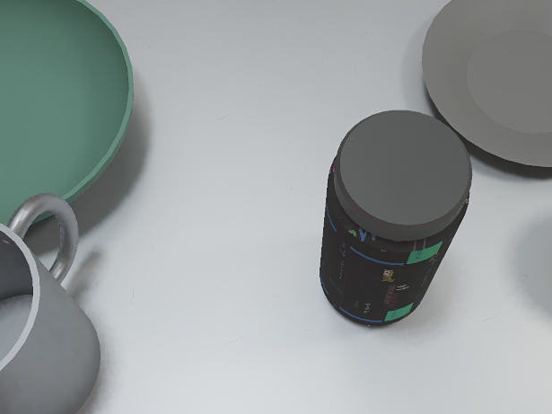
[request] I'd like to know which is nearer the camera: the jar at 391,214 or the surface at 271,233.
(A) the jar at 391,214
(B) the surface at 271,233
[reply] A
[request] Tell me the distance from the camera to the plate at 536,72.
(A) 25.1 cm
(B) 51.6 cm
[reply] B
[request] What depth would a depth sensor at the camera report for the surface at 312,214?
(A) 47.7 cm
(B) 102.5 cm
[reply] A
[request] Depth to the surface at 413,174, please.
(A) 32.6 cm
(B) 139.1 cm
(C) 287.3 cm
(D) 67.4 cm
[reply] A
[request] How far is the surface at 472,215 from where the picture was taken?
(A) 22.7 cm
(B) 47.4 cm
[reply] B
